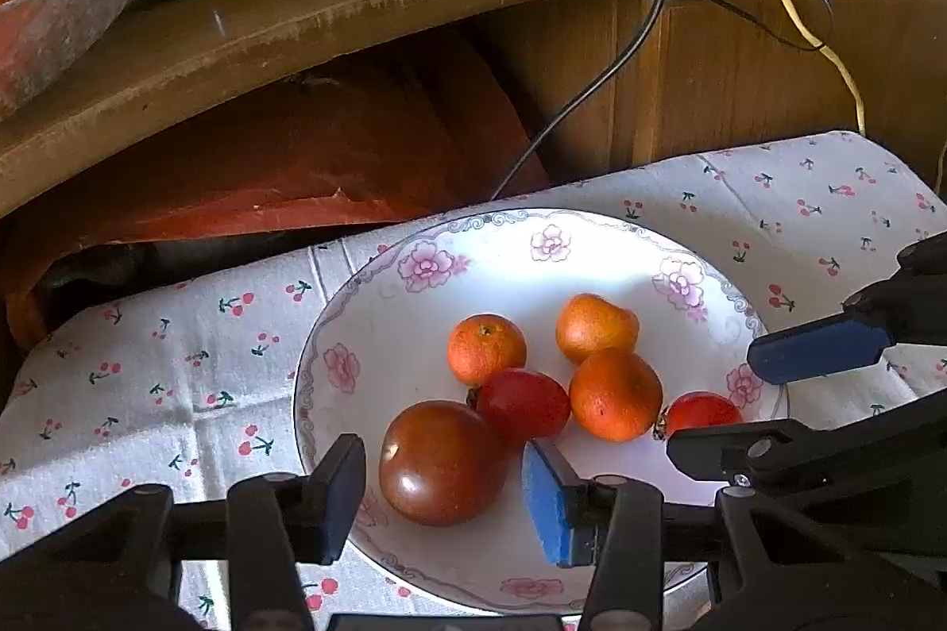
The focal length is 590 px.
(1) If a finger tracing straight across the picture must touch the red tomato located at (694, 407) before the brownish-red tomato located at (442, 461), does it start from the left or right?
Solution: right
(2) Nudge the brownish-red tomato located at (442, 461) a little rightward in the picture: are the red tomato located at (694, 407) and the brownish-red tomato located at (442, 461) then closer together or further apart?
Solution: closer together
